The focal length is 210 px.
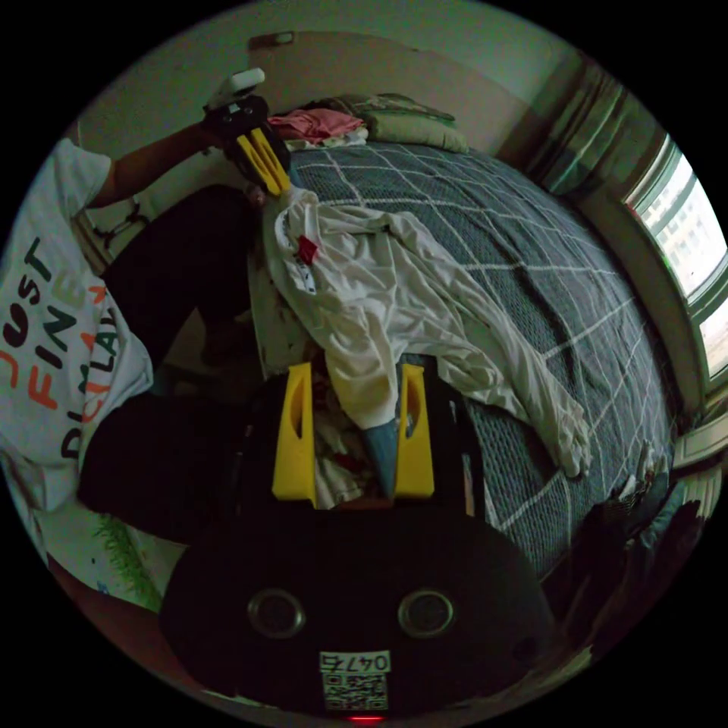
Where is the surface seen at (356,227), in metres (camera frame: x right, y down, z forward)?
(-0.013, -0.199, 0.264)

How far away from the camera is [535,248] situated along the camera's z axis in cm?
38.7

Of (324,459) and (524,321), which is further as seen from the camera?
(524,321)

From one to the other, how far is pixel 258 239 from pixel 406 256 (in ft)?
0.771

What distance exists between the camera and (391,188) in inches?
13.52

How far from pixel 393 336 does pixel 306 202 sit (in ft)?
0.766

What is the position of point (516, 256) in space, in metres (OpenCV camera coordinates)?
(0.316, -0.235, 0.347)

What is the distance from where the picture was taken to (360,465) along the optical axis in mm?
196

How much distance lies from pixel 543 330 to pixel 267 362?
1.431ft

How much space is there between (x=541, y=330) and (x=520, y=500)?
0.903 ft

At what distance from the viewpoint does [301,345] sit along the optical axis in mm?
225

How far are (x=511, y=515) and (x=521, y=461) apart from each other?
7.2cm

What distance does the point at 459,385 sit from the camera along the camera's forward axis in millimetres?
224

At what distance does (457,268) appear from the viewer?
0.264m

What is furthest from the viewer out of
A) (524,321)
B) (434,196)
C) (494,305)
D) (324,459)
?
(434,196)

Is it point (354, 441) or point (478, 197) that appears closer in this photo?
point (354, 441)

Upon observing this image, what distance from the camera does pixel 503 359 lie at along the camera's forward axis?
0.230 meters

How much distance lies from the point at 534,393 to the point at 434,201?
1.350 feet

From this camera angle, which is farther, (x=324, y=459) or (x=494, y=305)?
(x=494, y=305)

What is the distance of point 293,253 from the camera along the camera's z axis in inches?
8.75

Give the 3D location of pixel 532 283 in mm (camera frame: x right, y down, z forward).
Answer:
(329, -167, 325)

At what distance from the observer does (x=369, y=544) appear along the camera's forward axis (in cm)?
4.2

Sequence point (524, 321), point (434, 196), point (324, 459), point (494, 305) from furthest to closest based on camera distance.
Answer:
point (434, 196), point (524, 321), point (494, 305), point (324, 459)
